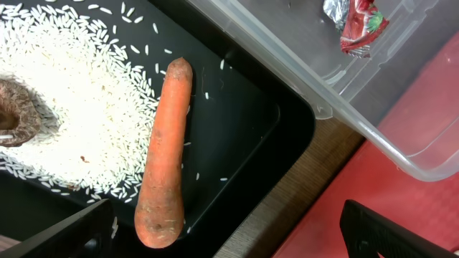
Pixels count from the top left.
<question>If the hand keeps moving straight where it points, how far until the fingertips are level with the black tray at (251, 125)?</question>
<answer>approx. 10.8 cm</answer>
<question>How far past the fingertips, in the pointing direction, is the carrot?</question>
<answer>approx. 5.3 cm</answer>
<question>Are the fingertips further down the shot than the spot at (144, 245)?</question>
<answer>nope</answer>
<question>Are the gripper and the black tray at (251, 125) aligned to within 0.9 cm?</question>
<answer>nope</answer>
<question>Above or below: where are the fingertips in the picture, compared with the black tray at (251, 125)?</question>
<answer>below</answer>
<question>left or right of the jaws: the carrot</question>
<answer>left</answer>
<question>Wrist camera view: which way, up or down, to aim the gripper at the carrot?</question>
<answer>down</answer>
